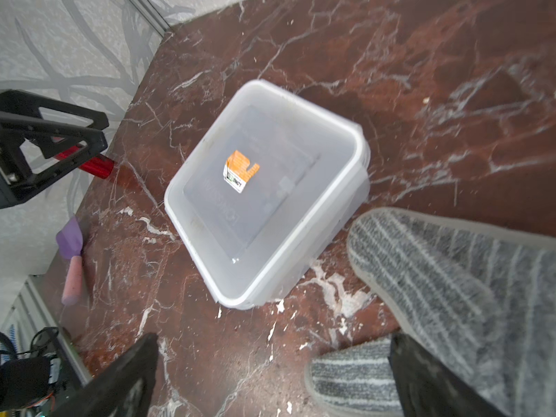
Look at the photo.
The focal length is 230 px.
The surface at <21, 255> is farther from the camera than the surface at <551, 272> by 40 cm.
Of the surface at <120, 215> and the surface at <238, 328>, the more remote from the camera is the surface at <120, 215>.
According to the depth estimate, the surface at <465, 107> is 23 cm from the camera.
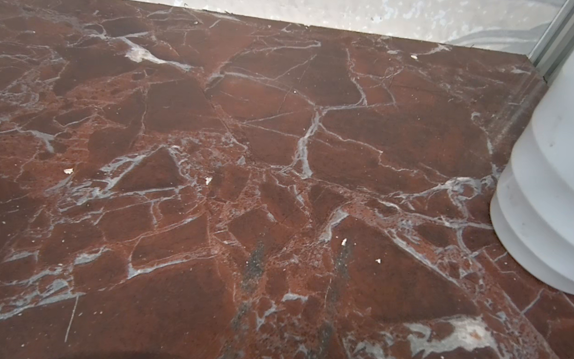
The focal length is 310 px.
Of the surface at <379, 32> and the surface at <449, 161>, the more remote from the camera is the surface at <379, 32>.
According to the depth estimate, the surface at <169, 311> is 16 cm from the camera.
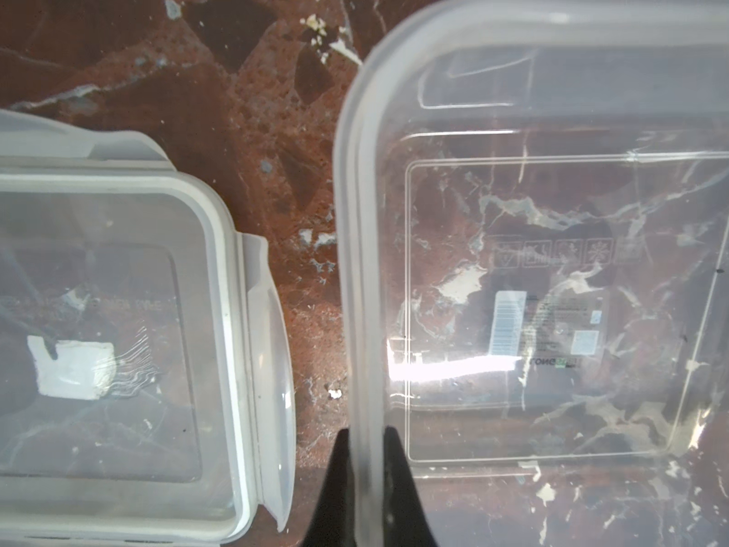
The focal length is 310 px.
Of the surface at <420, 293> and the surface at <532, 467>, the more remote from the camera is the surface at <532, 467>.
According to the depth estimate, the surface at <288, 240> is 13 cm from the camera.
